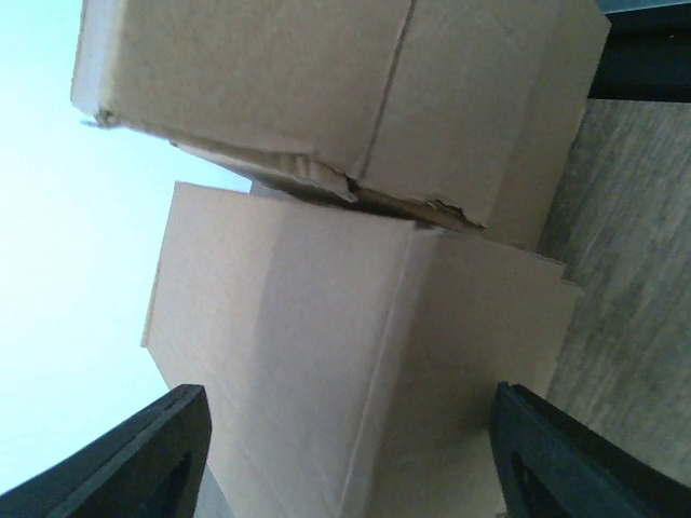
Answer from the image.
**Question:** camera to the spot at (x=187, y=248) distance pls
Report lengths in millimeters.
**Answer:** 187

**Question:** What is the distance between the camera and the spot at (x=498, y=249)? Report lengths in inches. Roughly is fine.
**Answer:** 4

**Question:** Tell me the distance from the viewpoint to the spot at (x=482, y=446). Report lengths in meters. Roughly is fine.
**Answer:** 0.10

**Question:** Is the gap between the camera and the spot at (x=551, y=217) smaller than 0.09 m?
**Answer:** no

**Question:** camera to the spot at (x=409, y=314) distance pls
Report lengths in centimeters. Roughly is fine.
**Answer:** 8

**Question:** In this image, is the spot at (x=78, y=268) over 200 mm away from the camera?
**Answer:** yes

